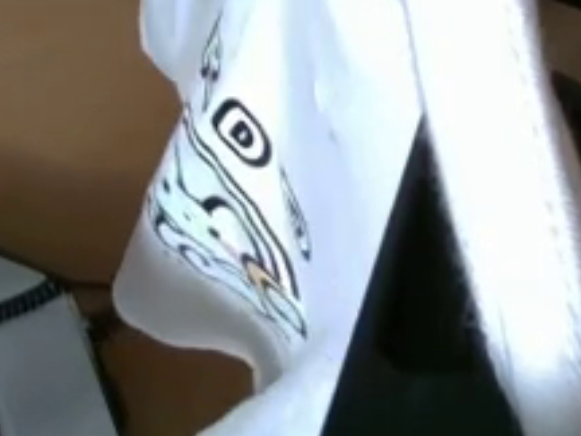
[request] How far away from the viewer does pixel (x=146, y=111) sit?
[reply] 4.0 ft.
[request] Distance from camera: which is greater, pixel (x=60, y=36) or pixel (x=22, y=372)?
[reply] Pixel (x=60, y=36).
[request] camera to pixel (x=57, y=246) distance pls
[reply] 3.8 ft.
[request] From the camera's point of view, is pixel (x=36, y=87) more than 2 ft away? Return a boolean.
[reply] True
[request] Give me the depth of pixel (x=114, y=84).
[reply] 4.0 ft.
